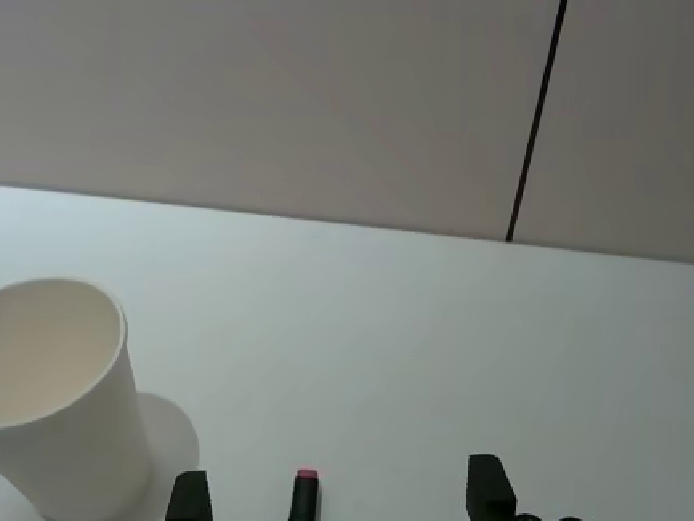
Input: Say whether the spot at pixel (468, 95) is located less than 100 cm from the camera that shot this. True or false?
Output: True.
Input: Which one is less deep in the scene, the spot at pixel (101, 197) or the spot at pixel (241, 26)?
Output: The spot at pixel (241, 26).
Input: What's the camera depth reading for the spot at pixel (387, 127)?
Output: 45.0 cm.
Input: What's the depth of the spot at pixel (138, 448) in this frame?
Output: 31.2 cm.
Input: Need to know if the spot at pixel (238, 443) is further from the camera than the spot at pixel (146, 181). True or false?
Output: False.
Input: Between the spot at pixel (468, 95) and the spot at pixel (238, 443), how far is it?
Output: 26.5 cm.
